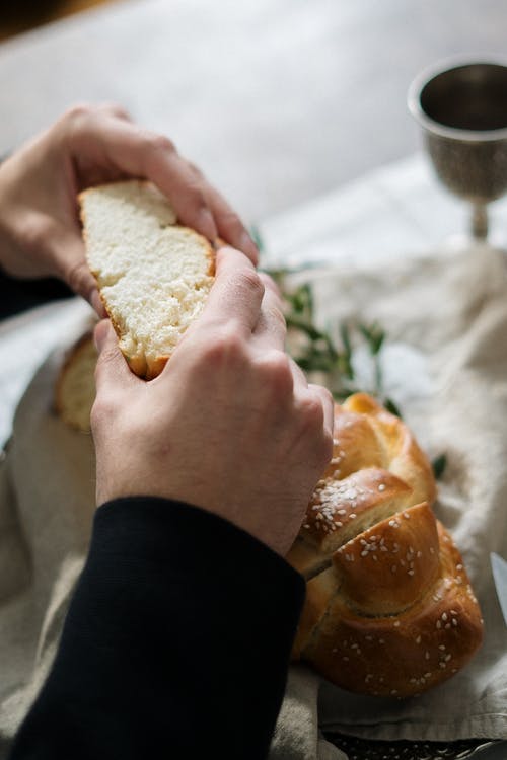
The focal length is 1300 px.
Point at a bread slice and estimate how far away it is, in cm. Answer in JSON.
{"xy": [144, 270], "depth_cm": 71.0}
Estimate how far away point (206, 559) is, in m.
0.555
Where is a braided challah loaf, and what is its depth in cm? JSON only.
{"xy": [382, 566], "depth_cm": 66.0}
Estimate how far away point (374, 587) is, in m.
0.662
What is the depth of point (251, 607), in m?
0.560
